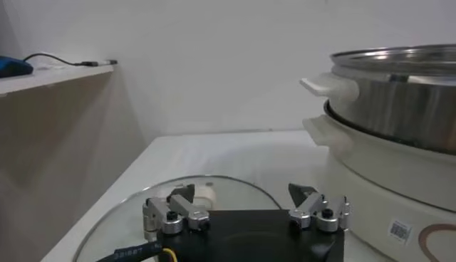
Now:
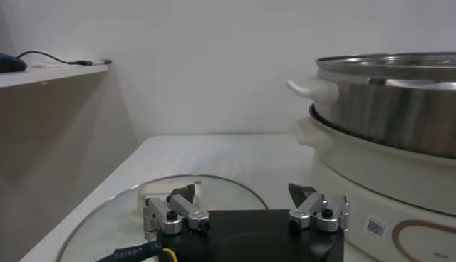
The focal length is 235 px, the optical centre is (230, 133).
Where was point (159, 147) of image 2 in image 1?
[167, 147]
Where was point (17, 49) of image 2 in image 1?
[23, 51]
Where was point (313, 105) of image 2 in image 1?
[327, 103]
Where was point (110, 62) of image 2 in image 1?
[116, 62]
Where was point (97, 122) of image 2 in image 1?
[105, 123]
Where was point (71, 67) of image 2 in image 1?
[77, 68]
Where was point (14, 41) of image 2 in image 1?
[19, 43]
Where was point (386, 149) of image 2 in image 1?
[412, 150]
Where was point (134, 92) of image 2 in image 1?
[140, 92]
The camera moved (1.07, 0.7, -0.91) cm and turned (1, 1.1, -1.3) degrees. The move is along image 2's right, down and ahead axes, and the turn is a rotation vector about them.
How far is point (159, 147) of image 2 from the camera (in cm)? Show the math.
In image 1: (167, 147)
Lens distortion: small
Without the rotation = (167, 147) rotated by (-1, -1.1, 1.3) degrees = (162, 150)
Parallax in x = 162 - 159 = 3 px, too small to triangulate
Depth by eye ≈ 61.1 cm
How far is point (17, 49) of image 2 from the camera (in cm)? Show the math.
In image 1: (23, 51)
Lens distortion: small
Without the rotation = (23, 51) rotated by (-1, -1.1, 1.3) degrees = (18, 49)
Parallax in x = 18 - 17 = 1 px, too small to triangulate
Depth by eye ≈ 64.1 cm
